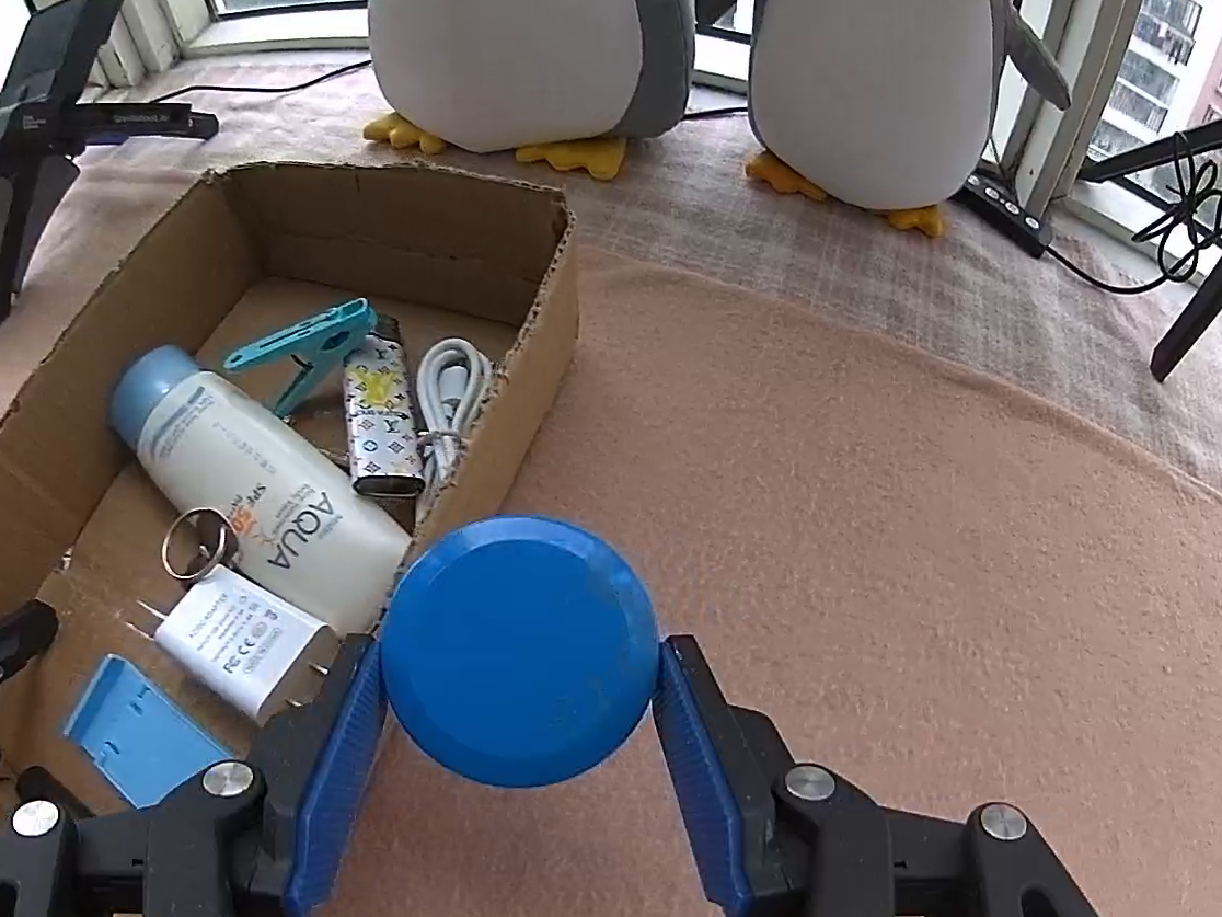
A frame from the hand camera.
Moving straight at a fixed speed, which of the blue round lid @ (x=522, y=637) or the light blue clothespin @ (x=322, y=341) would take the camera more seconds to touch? the light blue clothespin
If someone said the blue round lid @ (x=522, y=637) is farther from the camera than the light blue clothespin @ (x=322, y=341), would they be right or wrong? wrong
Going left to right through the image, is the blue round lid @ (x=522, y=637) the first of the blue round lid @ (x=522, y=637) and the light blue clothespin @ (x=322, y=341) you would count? no
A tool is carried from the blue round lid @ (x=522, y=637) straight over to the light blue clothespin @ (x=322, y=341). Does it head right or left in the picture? left
